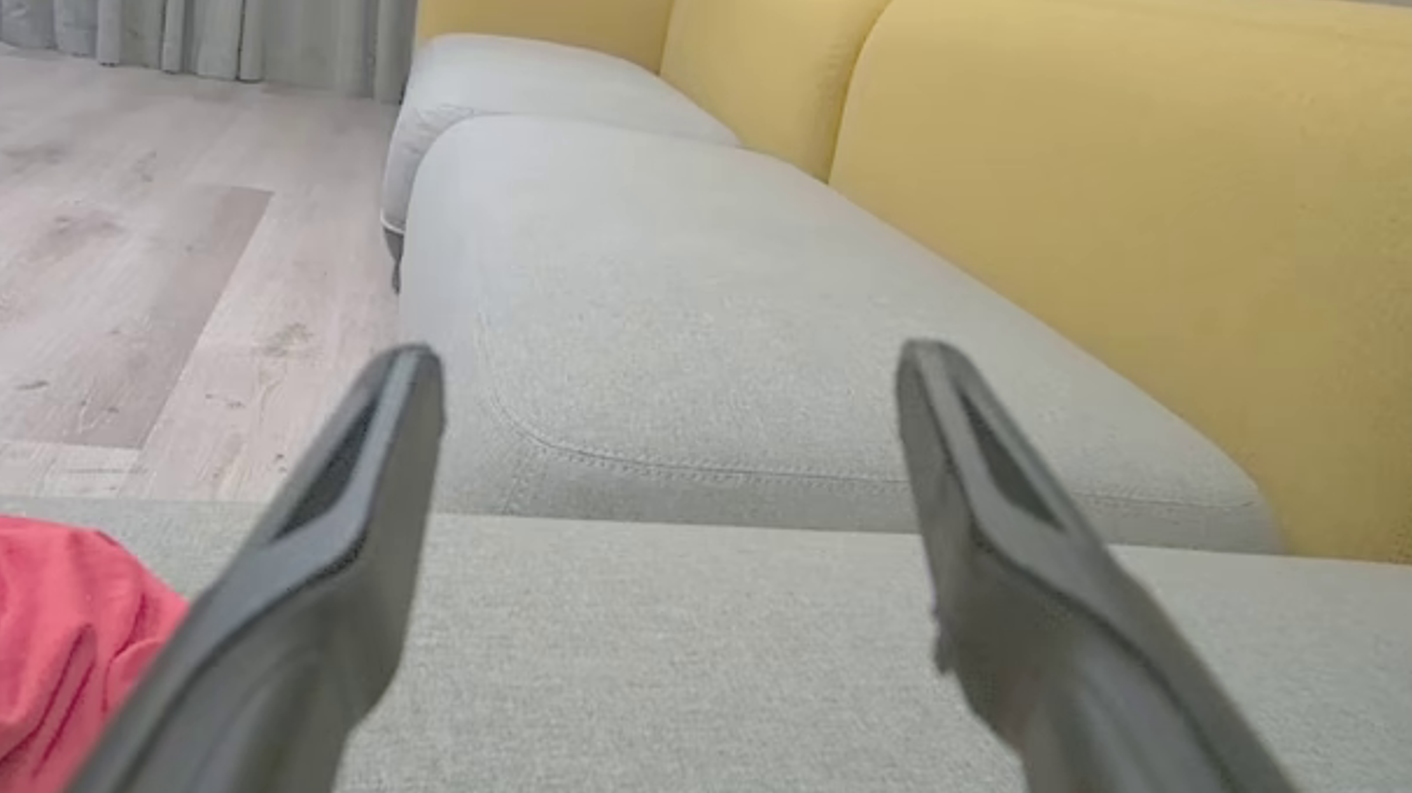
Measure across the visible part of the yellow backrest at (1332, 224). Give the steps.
Physical size ≈ 40.2 cm
Edge pixels: (1279, 518), (1371, 9)
Size in the image = √((1371 - 1279)² + (518 - 9)²) = 517 px
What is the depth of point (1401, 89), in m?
0.801
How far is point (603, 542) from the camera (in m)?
0.453
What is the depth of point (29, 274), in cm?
161.9
